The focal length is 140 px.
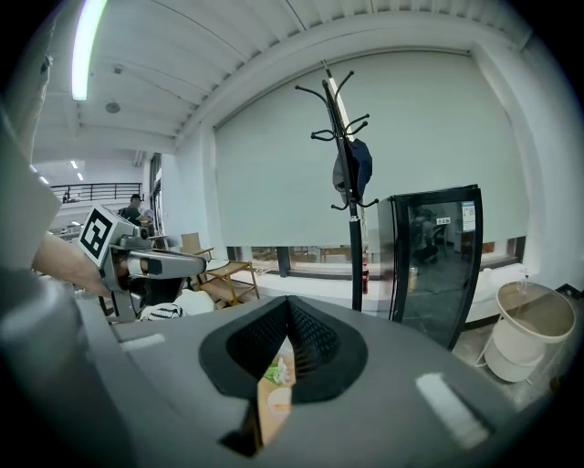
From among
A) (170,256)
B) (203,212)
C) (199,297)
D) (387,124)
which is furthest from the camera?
(203,212)

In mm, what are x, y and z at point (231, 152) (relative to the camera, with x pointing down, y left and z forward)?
(-951, 728, 1502)

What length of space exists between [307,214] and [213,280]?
4.029 ft

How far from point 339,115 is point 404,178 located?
2.097 ft

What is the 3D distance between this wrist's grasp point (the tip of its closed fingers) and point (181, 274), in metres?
0.151

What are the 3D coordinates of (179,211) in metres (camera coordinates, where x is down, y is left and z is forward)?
(-0.311, 1.962, 2.047)

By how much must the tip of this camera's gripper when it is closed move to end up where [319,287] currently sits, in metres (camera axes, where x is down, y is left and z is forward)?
(0.445, -0.259, 1.007)

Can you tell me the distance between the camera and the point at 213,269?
105.5cm

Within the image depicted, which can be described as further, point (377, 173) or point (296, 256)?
point (296, 256)

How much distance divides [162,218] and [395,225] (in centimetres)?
419.9

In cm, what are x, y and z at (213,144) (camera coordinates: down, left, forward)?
(-119.4, 109.3, 162.7)

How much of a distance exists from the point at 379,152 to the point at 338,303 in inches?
44.87

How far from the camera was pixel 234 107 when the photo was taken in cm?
134.7

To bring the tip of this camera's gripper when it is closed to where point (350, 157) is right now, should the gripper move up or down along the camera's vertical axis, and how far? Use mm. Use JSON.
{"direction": "up", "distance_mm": 356}

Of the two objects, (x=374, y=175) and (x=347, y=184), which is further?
(x=374, y=175)

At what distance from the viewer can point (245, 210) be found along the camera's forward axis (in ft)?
4.919

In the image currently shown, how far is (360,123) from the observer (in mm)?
837

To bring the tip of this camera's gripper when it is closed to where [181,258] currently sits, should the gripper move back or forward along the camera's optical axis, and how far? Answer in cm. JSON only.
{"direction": "forward", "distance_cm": 4.9}

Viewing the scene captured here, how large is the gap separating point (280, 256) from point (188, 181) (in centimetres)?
179.5

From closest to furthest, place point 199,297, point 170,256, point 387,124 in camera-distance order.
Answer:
point 170,256, point 387,124, point 199,297

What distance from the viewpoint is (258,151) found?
4.316 feet

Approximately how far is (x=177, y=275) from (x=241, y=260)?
1.939 metres

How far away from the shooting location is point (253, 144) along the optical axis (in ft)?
4.384

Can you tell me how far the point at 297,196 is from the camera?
118.6 centimetres

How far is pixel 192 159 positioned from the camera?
1.656m

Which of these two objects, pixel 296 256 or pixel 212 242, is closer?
pixel 296 256

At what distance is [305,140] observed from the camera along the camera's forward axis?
1.074 m
